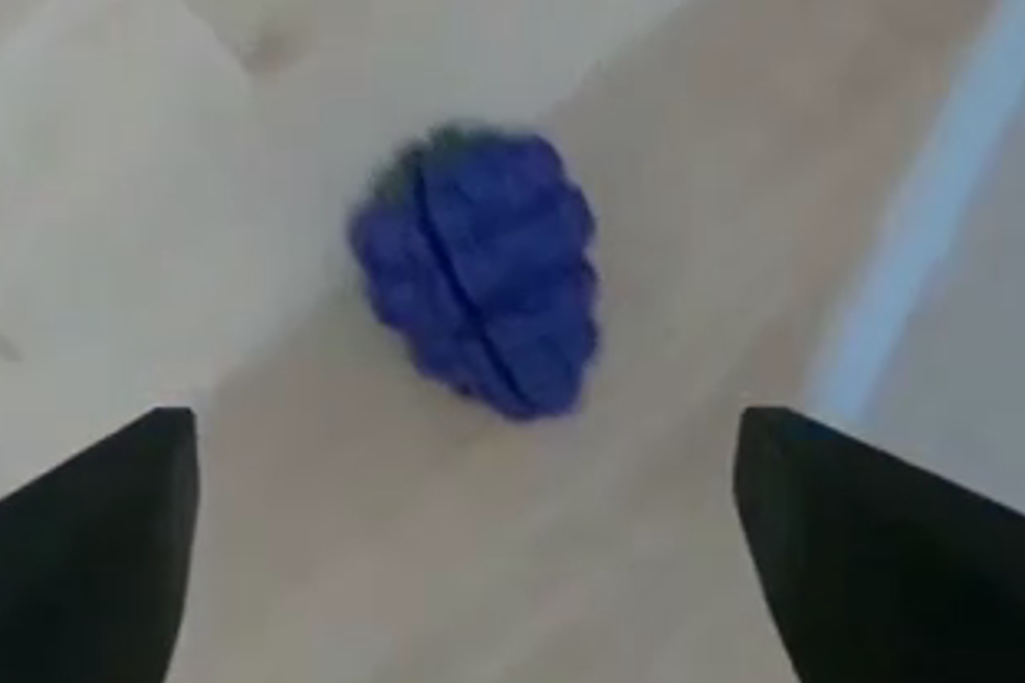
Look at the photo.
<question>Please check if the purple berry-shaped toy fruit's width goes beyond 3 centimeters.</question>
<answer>yep</answer>
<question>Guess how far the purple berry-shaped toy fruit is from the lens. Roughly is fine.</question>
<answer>roughly 20 centimeters</answer>
